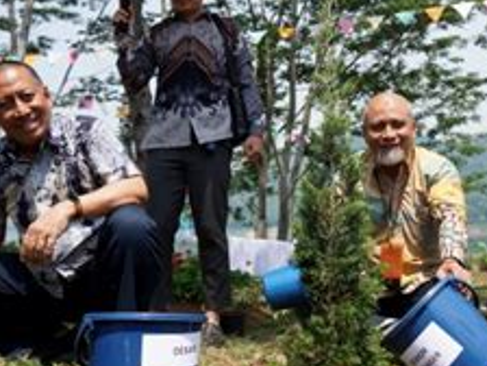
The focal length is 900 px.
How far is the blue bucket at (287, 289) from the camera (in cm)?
311.9
